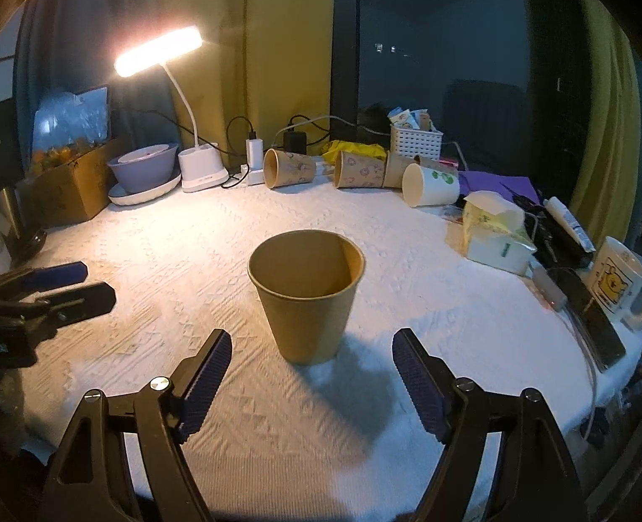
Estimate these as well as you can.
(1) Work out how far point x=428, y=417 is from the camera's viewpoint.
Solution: Around 72mm.
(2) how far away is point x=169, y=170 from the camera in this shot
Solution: Looks like 448mm.
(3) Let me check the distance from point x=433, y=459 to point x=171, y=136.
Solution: Looks like 674mm.
